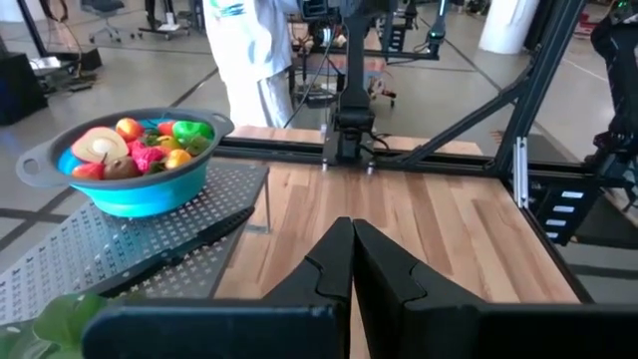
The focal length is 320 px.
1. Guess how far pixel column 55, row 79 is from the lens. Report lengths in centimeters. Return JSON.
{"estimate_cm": 327.6}
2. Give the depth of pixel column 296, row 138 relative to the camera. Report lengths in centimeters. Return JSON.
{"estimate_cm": 87.8}
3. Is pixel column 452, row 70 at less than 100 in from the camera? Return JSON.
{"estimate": false}
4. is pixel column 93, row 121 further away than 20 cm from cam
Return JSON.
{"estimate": true}
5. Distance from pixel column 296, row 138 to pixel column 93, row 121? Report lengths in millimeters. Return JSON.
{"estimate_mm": 505}
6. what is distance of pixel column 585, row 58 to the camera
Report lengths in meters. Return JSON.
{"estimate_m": 4.840}
